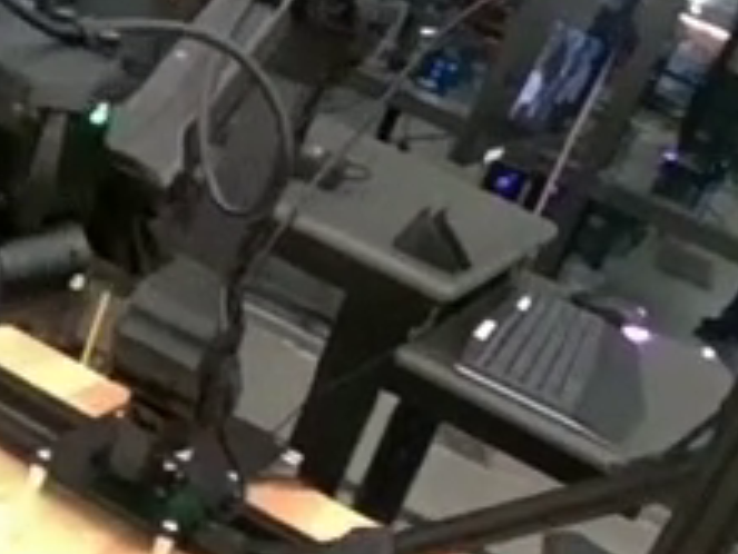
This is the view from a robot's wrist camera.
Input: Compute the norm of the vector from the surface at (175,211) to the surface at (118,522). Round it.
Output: It's about 29 cm.
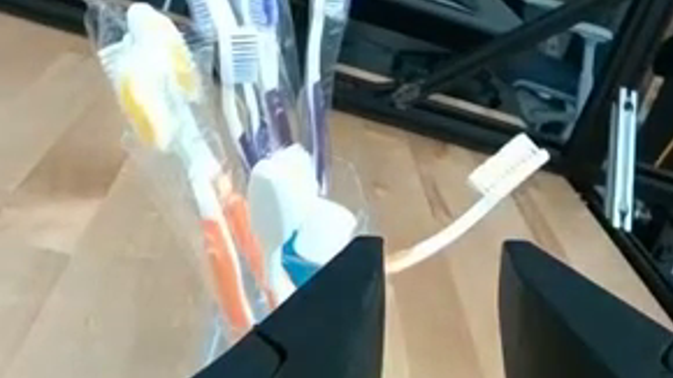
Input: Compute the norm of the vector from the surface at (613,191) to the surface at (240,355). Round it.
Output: It's about 73 cm.
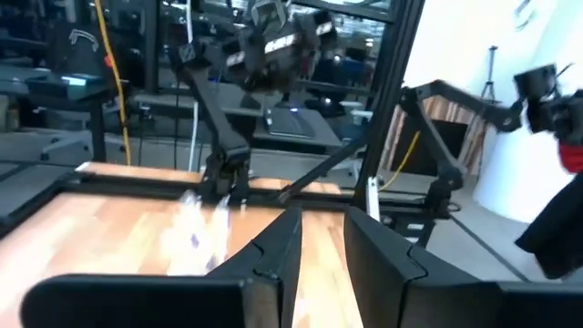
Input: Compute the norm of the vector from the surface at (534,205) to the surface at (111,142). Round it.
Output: It's about 415 cm.
